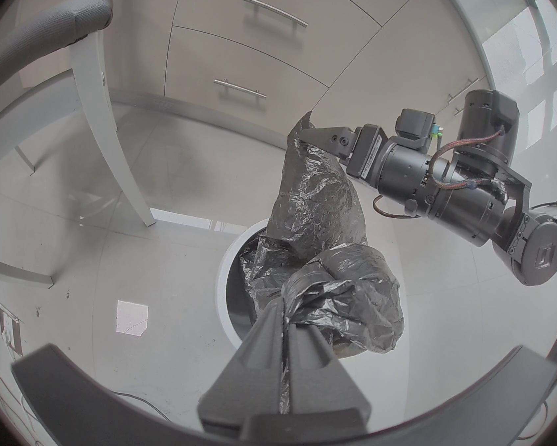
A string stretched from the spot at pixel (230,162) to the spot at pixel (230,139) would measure 4.5in.
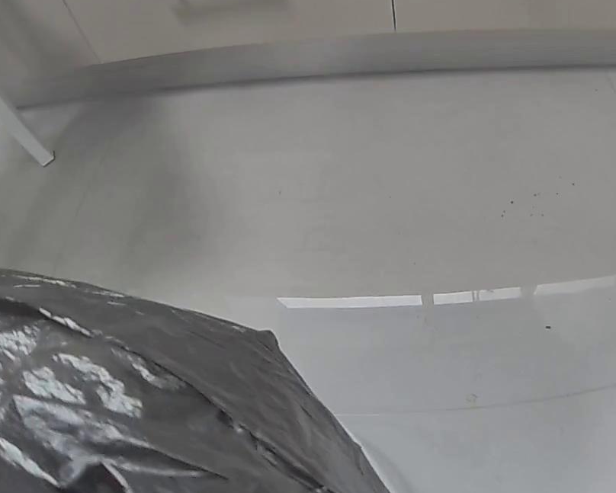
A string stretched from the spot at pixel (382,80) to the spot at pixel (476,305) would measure 14.1in.
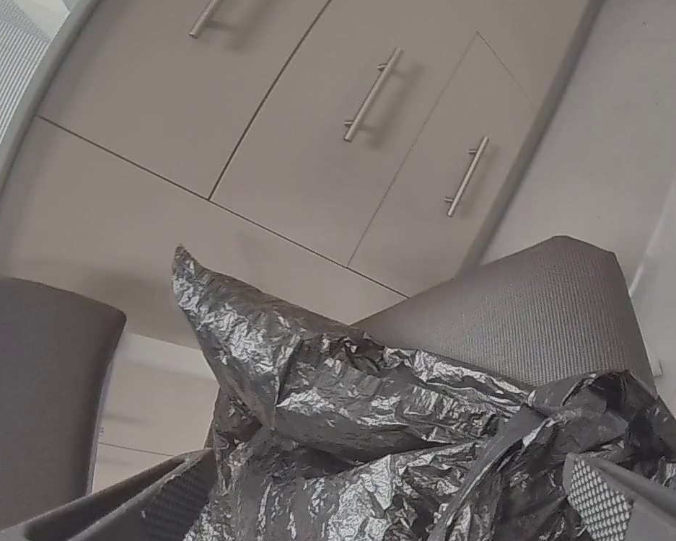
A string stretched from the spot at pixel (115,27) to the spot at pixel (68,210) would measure 8.0in.
